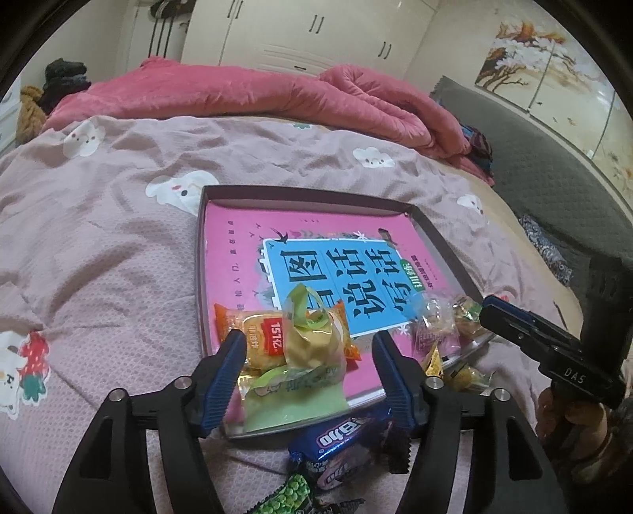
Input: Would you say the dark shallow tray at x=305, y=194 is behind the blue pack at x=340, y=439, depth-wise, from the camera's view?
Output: yes
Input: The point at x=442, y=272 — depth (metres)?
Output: approx. 0.298 metres
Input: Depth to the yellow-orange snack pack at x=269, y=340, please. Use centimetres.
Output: approx. 14.9 centimetres
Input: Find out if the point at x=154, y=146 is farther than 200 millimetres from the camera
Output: yes
